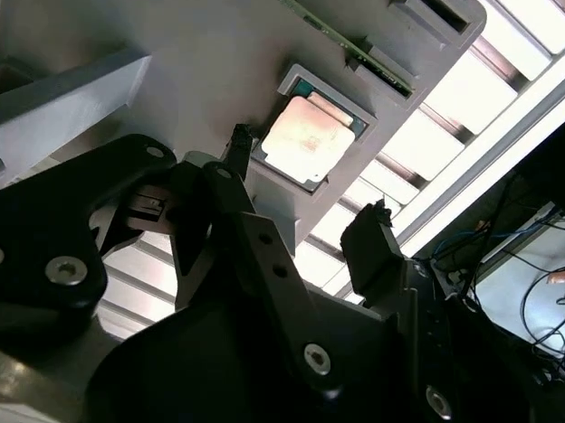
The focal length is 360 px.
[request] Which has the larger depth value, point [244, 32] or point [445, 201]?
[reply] Point [445, 201]
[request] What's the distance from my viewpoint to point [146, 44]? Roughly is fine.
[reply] 193 mm
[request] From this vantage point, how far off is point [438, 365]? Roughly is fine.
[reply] 76 mm
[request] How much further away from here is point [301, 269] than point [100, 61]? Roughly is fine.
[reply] 123 mm
